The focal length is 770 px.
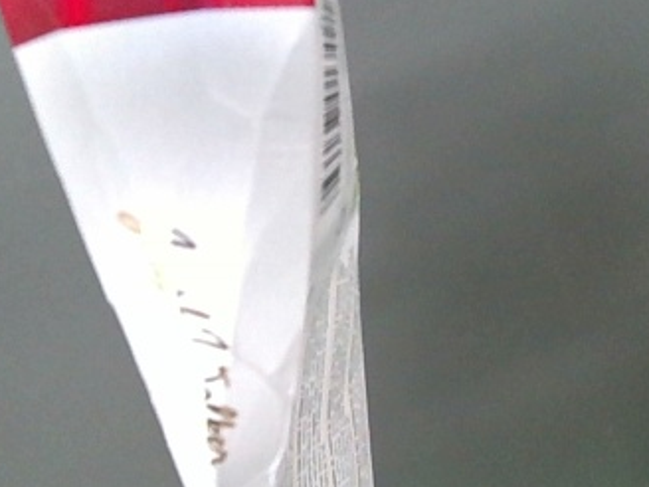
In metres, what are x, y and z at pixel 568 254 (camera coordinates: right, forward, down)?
(0.190, 0.597, 0.009)

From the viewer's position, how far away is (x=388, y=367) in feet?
2.00

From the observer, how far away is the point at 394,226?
1.903 ft

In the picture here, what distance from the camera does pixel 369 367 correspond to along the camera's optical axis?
0.61 m

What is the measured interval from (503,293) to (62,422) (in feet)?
1.19

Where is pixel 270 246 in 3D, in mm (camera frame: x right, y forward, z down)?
(-8, 110, 1)

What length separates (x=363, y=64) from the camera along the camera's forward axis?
0.55 metres

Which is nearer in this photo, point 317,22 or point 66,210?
point 317,22

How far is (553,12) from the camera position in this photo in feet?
1.79

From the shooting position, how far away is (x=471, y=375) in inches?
24.33

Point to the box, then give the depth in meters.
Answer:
(214, 226), 0.108 meters

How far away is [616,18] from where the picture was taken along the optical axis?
55.1 centimetres

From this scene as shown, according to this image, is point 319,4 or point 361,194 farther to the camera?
point 361,194

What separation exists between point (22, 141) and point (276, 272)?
484 mm

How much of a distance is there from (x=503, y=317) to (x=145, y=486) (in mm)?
323

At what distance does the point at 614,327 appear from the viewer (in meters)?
0.62

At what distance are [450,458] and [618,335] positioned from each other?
0.562 ft

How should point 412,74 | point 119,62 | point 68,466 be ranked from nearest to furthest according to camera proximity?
point 119,62, point 412,74, point 68,466
